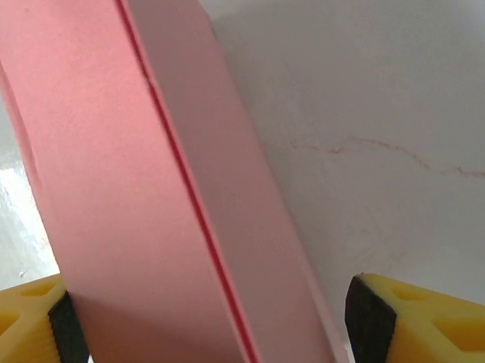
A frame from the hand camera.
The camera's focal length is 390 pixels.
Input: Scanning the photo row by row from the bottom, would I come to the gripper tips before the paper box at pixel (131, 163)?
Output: yes
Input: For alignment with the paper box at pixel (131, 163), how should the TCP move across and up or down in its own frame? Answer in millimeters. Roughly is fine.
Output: 16 left; 41 up
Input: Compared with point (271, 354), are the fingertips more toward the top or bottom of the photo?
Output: top
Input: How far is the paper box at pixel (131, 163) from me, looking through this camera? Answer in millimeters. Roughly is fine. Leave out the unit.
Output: 67
